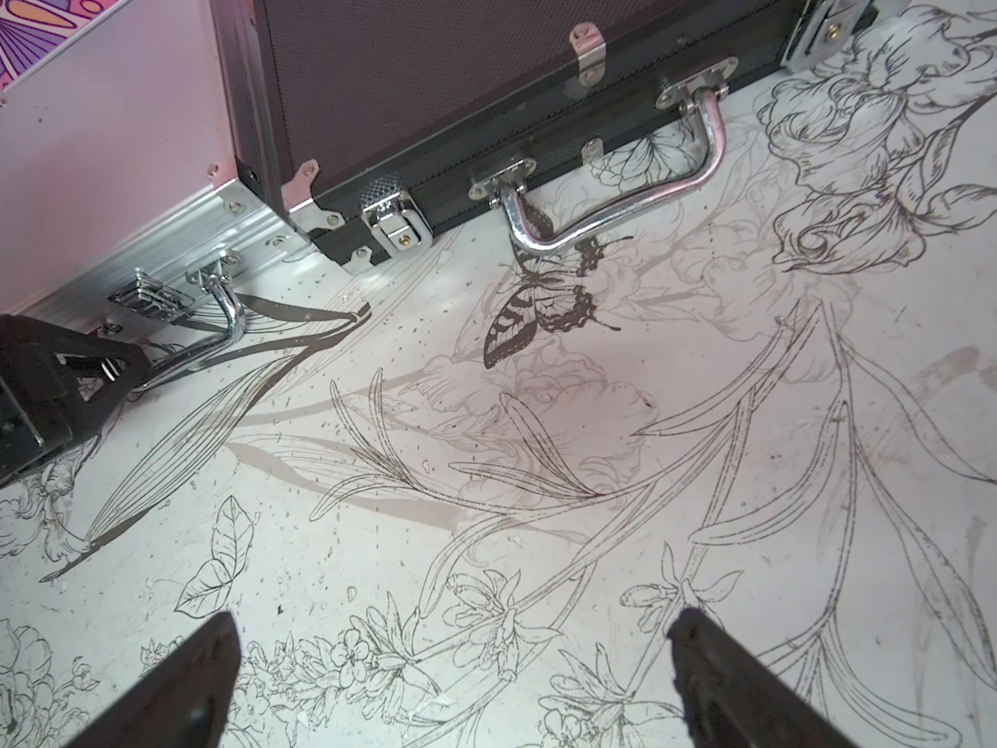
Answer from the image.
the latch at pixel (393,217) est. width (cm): 2.7
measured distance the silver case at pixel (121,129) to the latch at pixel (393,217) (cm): 20.4
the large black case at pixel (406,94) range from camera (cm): 21.1
